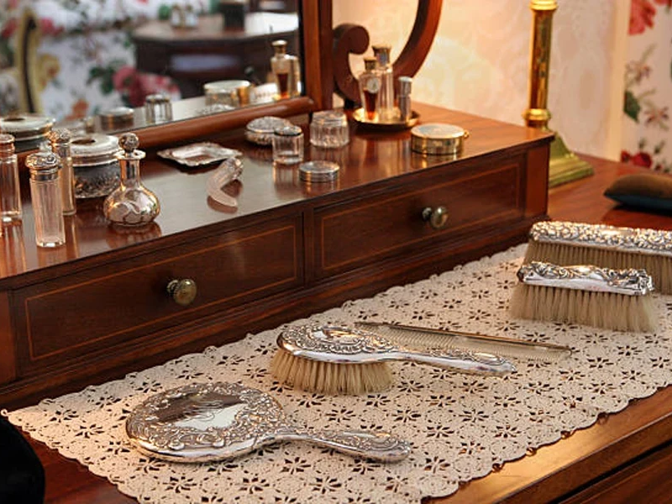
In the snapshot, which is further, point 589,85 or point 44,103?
point 589,85

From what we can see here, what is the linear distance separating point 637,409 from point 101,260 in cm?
54

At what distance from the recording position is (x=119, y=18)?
4.56 ft

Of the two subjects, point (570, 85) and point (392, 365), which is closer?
point (392, 365)

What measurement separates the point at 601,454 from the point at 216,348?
0.43 m

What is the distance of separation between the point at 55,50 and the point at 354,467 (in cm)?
66

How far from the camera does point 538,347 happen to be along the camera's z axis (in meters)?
1.21

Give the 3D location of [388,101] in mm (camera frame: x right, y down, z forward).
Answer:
(73, -209, 1578)

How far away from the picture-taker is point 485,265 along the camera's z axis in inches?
57.7

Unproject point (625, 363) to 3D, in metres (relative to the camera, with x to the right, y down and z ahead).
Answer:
(0.30, 0.12, 1.19)

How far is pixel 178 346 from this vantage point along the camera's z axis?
1.21 m

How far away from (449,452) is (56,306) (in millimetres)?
405

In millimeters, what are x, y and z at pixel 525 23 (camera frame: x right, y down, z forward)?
(336, -407, 2028)

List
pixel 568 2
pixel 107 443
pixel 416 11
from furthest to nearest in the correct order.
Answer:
pixel 568 2, pixel 416 11, pixel 107 443

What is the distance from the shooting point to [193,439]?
1007mm

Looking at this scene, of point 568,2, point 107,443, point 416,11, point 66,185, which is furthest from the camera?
point 568,2

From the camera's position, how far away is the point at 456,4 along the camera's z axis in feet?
6.22

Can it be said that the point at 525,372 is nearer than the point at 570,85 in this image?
Yes

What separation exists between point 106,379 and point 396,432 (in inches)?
12.2

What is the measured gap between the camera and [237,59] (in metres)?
1.50

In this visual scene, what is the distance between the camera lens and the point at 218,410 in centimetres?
105

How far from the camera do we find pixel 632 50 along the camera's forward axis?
227 centimetres

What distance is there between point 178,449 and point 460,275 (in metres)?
0.55
